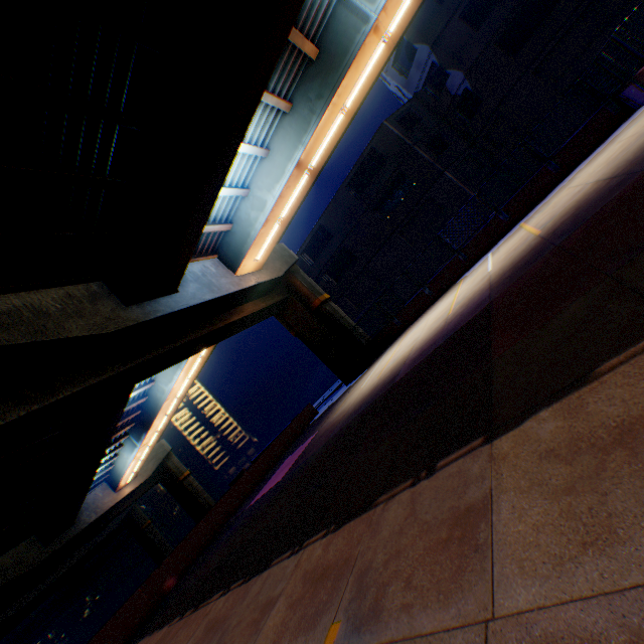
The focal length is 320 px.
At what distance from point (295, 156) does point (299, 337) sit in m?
11.1

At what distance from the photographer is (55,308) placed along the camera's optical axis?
9.12m

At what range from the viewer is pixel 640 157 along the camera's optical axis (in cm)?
589

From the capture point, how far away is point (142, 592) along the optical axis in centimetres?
1170

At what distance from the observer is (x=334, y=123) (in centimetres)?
1201

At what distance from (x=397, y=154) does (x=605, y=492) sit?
27245 millimetres

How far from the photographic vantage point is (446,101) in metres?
23.8

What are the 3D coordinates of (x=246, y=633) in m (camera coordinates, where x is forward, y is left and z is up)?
(3.66, 0.86, -3.54)

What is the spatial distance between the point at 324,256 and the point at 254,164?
17.4 m

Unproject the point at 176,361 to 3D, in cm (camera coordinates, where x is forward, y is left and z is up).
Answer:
(1333, 602, -165)

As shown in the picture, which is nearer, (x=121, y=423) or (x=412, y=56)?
(x=121, y=423)

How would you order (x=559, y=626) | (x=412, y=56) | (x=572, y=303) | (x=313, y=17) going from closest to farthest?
(x=559, y=626), (x=572, y=303), (x=313, y=17), (x=412, y=56)

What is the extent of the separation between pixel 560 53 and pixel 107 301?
28.1 metres

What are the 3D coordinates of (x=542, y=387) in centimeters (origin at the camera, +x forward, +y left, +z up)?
(269, -184, -55)

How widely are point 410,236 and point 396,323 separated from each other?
1171 cm

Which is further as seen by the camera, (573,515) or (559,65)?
(559,65)

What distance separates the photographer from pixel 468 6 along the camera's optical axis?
20.8 m

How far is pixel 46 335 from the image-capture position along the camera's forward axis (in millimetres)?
8484

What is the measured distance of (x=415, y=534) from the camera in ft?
8.32

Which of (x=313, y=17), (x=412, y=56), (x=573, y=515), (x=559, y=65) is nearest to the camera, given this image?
(x=573, y=515)

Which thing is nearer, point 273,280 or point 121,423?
point 273,280

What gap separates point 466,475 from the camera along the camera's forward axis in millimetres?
2600

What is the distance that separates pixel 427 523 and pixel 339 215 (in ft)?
91.5
